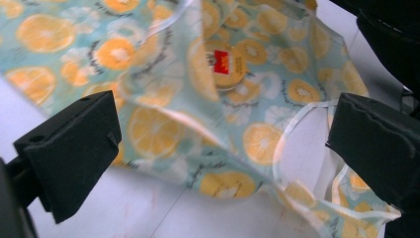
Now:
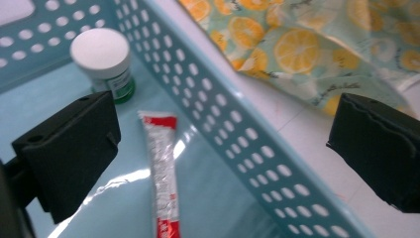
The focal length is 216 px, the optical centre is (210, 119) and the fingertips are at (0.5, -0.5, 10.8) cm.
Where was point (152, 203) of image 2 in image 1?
out of view
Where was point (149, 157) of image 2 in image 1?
out of view
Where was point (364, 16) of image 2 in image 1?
[207, 85]
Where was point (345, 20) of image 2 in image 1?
[191, 90]
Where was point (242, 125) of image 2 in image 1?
out of view
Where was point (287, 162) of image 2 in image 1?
out of view
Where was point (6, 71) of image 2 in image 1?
out of view
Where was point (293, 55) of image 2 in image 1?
[150, 135]
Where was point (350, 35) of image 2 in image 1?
[200, 107]
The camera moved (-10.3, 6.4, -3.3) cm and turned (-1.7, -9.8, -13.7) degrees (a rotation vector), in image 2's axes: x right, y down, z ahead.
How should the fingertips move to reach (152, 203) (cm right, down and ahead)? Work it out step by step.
Match in image 1: out of view, so can't triangulate
Depth: about 16.4 cm
Right of the camera = (x - centre x) * depth / focal length = (152 - 210) * 16.4 / 216 = -4.4 cm
Down from the camera = (y - centre y) * depth / focal length = (203 - 119) * 16.4 / 216 = 6.4 cm
From the fingertips = (right, down, depth) - fingertips = (-4.4, 6.4, 16.4) - (0.5, -0.5, 10.8) = (-4.9, 6.9, 5.6) cm
Is that point where the fingertips would close? no
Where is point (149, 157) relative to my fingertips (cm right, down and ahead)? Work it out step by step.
Match in image 1: out of view, so can't triangulate
Depth: about 17.4 cm
Right of the camera = (x - centre x) * depth / focal length = (149 - 210) * 17.4 / 216 = -4.9 cm
Down from the camera = (y - centre y) * depth / focal length = (157 - 119) * 17.4 / 216 = 3.1 cm
From the fingertips = (right, down, depth) - fingertips = (-4.9, 3.1, 17.4) - (0.5, -0.5, 10.8) = (-5.4, 3.6, 6.6) cm
Is that point where the fingertips would close? no
